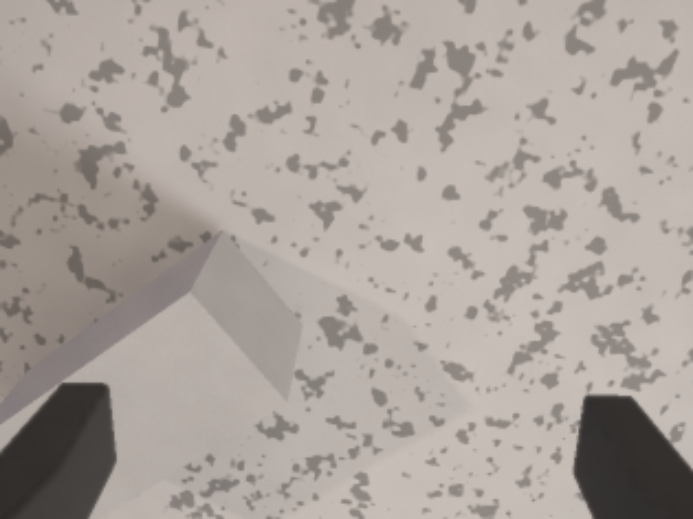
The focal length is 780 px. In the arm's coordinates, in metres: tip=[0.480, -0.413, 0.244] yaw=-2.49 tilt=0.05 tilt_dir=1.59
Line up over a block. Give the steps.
Block: pixel (168, 370)
Going straight down, the gripper lands at: (365, 157)
Error right in the image ≈ -0.056 m
Error up in the image ≈ -0.053 m
Image right, in the arm's axes = (cos(yaw), sin(yaw)) = (cos(-2.49), sin(-2.49)) = (-0.795, -0.606)
Image up, in the arm's axes = (-sin(yaw), cos(yaw)) = (0.606, -0.795)
Move = error right · image right + error up · image up = -0.056 · (-0.795, -0.606) + (-0.053) · (0.606, -0.795) = (0.012, 0.076) m
Goal = tip + move = (0.480, -0.413) + (0.012, 0.076) = (0.492, -0.337) m
Length of the move = √(0.012² + 0.076²) = 0.077 m
Lined up to begin with (within 0.02 m)? 0.077 ≥ 0.02, so no
